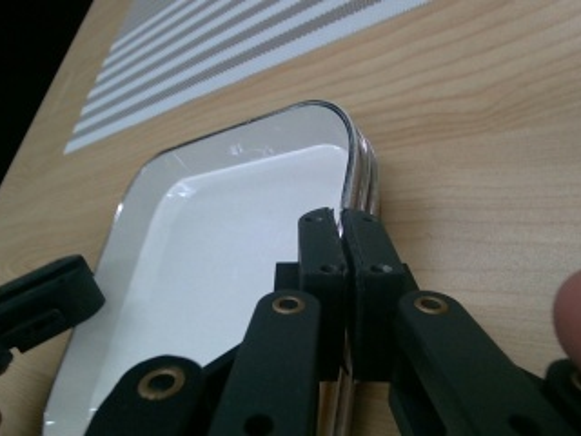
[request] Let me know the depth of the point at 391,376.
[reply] 7.7 cm
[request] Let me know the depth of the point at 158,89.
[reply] 33.1 cm
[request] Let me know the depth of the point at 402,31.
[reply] 18.0 cm
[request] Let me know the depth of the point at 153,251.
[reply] 22.1 cm
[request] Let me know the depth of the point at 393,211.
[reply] 14.6 cm
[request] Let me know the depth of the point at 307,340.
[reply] 6.1 cm
